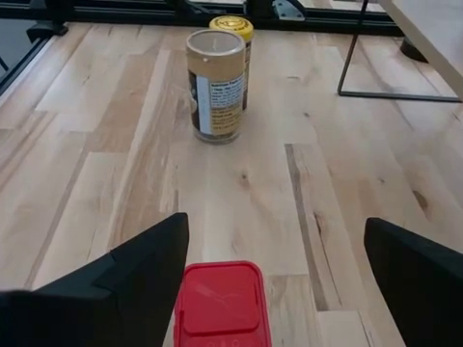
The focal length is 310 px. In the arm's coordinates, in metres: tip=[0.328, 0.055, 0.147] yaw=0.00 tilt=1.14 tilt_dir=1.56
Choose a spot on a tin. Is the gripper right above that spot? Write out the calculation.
Tin: at (220, 304)
Spot straight below the gripper: (263, 313)
Error right in the picture ≈ -0.023 m
Error up in the picture ≈ 0.004 m
Picture right, in the arm's axes = (cos(yaw), sin(yaw)) = (cos(0.00), sin(0.00)) = (1.000, 0.000)
Picture up, in the arm's axes = (-sin(yaw), cos(yaw)) = (0.000, 1.000)
Move = error right · picture right + error up · picture up = -0.023 · (1.000, 0.000) + 0.004 · (0.000, 1.000) = (-0.023, 0.004) m
New position = tip + move = (0.328, 0.055) + (-0.023, 0.004) = (0.305, 0.059) m
Distance to move = √((-0.023)² + 0.004²) = 0.023 m
Lined up (within 0.02 m)? 0.023 ≥ 0.02, so no
